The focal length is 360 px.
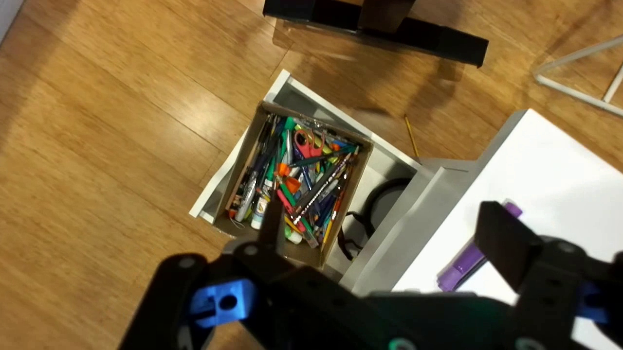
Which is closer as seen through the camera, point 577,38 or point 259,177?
point 259,177

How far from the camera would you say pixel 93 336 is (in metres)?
1.215

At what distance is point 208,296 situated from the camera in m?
0.110

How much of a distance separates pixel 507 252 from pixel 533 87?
117.1cm

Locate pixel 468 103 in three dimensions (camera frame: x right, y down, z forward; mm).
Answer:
(479, -229, 1103)

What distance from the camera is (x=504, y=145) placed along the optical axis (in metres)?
0.384

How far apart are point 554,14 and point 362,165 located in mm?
931

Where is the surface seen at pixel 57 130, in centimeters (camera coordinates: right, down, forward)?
(-82.5, -15.1, 115.4)

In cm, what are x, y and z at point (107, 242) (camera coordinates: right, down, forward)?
(-68.2, 21.6, 118.5)

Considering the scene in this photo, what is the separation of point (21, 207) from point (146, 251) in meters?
0.437

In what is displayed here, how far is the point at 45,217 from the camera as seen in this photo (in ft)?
3.882

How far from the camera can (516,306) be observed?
0.258 ft

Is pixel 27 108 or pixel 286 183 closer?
pixel 286 183

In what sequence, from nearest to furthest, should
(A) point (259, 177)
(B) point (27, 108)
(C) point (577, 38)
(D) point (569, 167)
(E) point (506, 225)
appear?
(E) point (506, 225), (D) point (569, 167), (A) point (259, 177), (C) point (577, 38), (B) point (27, 108)

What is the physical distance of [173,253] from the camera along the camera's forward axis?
118.0cm

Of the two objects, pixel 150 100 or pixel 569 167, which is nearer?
pixel 569 167

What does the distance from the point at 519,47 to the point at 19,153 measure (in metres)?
1.616

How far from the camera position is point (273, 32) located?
110.9 cm

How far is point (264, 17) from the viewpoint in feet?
3.633

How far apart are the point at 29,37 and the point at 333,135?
1.116 metres

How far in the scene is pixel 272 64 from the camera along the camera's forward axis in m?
1.117

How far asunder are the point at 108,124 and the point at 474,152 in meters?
1.163

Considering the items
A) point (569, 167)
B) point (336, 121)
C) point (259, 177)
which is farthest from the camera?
point (336, 121)
